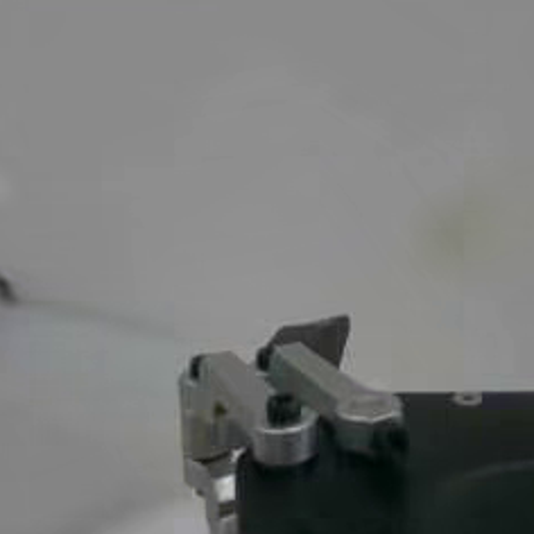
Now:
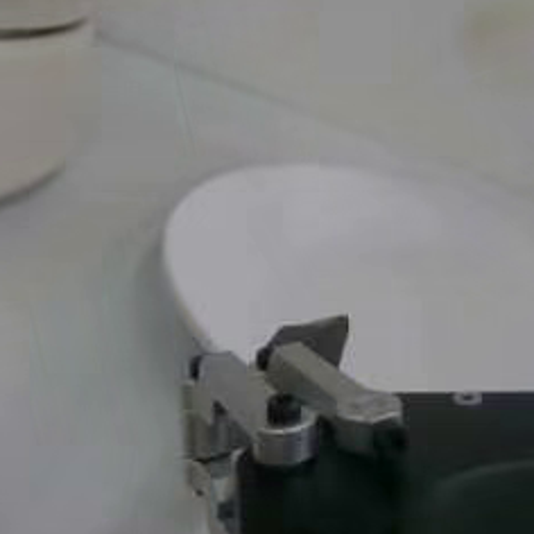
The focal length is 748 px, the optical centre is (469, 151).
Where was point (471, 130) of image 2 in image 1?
[451, 354]
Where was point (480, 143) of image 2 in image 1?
[464, 368]
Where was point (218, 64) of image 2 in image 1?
[152, 318]
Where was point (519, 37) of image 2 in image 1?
[490, 240]
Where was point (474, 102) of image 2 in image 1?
[449, 322]
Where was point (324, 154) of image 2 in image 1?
hidden
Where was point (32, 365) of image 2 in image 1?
out of view
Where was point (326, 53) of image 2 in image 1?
[273, 289]
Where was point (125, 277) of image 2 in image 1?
out of view
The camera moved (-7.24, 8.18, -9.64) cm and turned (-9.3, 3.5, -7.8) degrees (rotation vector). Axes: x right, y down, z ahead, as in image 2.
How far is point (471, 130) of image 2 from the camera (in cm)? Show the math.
In image 1: (451, 354)
Lens distortion: small
Without the rotation = (451, 354) rotated by (9.3, -3.5, 7.8) degrees = (388, 222)
Parallax in y = 222 - 130 = 92 px
Pixels from centre = 222 - 151 = 71 px
Depth = (focal length × move down - pixels from centre × move ahead) / parallax = (748 × 8.18 - 71 × (-9.64)) / 92 = (6118.64 - (-684.44)) / 92 = 6803.08 / 92 = 73.9 cm
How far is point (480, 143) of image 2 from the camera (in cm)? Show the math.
In image 1: (464, 368)
Lens distortion: small
Without the rotation = (464, 368) rotated by (9.3, -3.5, 7.8) degrees = (399, 236)
Parallax in y = 236 - 143 = 93 px
Pixels from centre = 236 - 151 = 85 px
Depth = (focal length × move down - pixels from centre × move ahead) / parallax = (748 × 8.18 - 85 × (-9.64)) / 93 = (6118.64 - (-819.4)) / 93 = 6938.04 / 93 = 74.6 cm
